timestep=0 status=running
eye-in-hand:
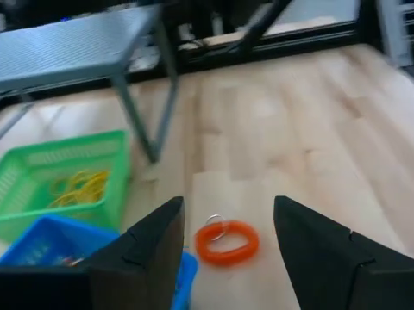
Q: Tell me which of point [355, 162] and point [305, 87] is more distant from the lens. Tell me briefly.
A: Point [305, 87] is the more distant one.
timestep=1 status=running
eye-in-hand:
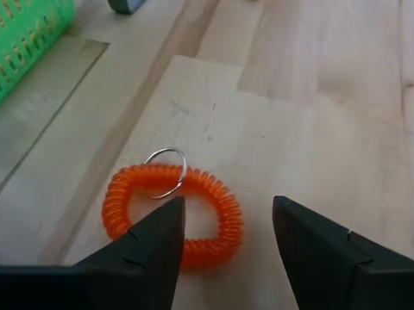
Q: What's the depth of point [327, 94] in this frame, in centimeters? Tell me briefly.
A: 15.3 cm from the camera.
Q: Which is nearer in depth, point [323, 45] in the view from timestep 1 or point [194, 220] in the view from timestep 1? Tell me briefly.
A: Closer: point [194, 220] in the view from timestep 1
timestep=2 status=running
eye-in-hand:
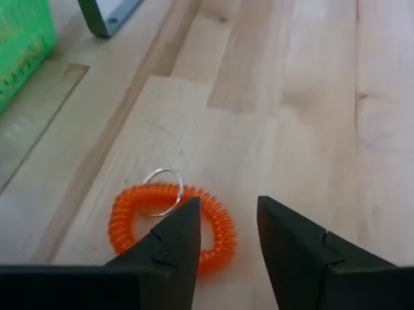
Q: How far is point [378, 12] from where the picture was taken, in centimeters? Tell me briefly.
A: Roughly 22.6 cm from the viewpoint.
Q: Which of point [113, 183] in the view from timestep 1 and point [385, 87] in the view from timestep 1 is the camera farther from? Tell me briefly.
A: I'd go with point [385, 87] in the view from timestep 1.
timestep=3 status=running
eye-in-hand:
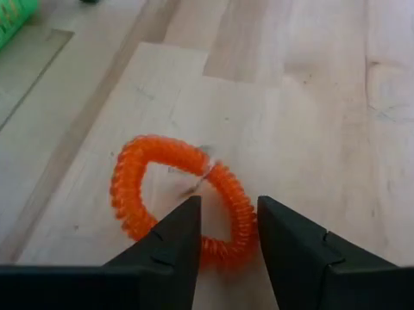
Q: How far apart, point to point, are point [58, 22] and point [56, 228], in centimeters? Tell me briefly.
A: Best guess: 13.8 cm.
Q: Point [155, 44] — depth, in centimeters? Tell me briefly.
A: Maybe 16.7 cm.
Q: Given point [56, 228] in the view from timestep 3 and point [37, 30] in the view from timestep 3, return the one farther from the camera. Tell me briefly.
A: point [37, 30] in the view from timestep 3
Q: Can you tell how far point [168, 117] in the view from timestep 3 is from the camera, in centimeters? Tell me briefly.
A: Point [168, 117] in the view from timestep 3 sits about 13.9 cm away.
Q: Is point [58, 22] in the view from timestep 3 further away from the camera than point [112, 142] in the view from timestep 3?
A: Yes.
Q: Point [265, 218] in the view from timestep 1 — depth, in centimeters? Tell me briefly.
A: Close to 11.6 cm.
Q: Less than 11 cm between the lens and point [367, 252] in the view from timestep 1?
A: Yes.
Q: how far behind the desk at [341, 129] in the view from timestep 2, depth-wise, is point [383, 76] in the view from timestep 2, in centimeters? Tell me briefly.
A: Point [383, 76] in the view from timestep 2 is 2.4 cm farther back.
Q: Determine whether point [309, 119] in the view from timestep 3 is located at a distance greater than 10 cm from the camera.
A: Yes.
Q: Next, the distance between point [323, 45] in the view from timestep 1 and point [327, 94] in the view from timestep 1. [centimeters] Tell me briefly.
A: About 4.3 cm.
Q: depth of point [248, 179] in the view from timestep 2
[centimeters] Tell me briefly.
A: Its depth is about 14.3 cm.
